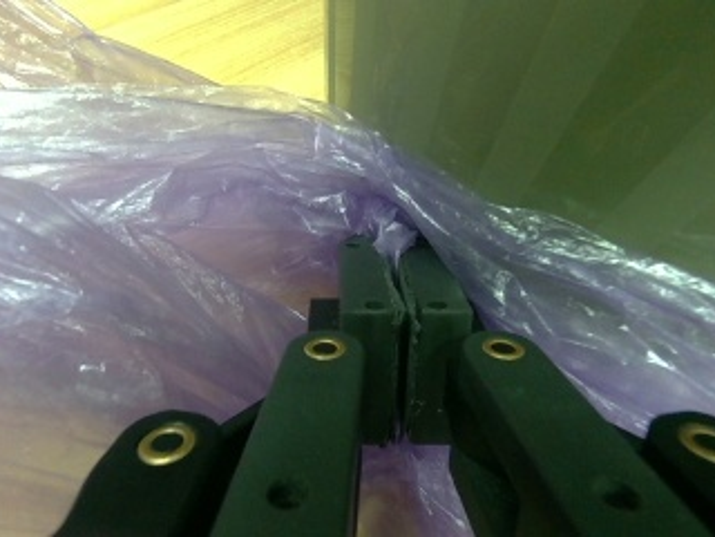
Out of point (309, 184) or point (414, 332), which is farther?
point (309, 184)

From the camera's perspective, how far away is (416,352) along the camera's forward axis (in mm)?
86

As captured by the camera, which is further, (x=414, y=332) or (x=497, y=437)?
(x=414, y=332)

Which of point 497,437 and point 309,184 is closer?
point 497,437

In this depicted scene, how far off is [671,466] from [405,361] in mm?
44

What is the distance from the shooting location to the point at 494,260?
0.105 meters

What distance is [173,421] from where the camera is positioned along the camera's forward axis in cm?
6.1

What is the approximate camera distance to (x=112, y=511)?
0.048 m

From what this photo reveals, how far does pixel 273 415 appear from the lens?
0.205ft

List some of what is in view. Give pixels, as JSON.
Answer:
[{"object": "purple bag", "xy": [94, 224]}]

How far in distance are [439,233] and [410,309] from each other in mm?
24

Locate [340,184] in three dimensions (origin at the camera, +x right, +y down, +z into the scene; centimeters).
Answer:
(-0.4, -2.1, 12.4)

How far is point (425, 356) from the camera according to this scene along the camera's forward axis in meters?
0.086

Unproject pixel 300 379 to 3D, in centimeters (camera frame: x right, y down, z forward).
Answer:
(-0.8, 1.6, 6.9)

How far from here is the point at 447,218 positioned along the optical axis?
0.106 m

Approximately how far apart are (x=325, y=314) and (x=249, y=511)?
0.156 feet

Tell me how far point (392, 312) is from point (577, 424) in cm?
3.4

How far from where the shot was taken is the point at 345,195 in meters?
0.124
